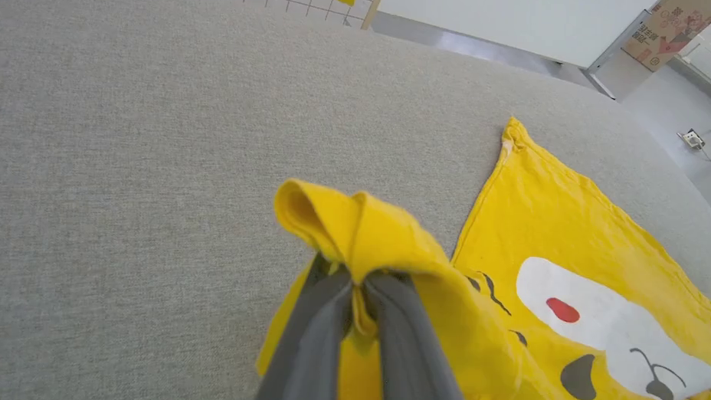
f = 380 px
The estimated depth of the cloth at [361, 244] from the camera is eight centimetres.
The spot at [427, 158] is at a depth of thirty-one centimetres.
For the spot at [280, 60] versus the spot at [57, 142], closer to the camera is the spot at [57, 142].
Along the camera's viewing axis, the spot at [660, 316] is twenty-nine centimetres out.
